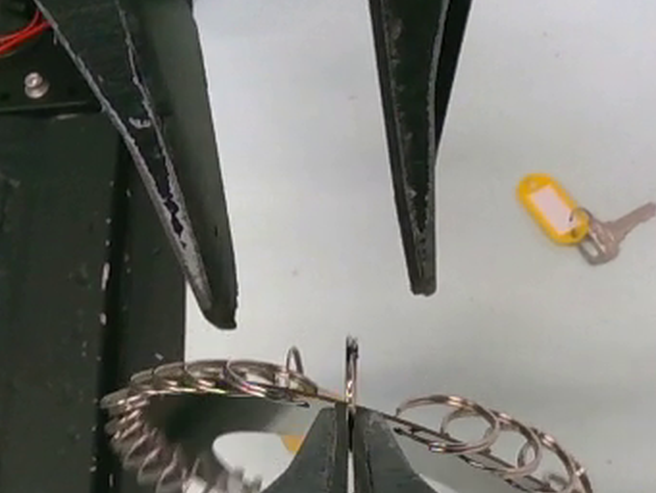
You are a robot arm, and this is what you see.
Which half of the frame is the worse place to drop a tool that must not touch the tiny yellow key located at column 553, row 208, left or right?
right

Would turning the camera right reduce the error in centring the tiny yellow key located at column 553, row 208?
yes

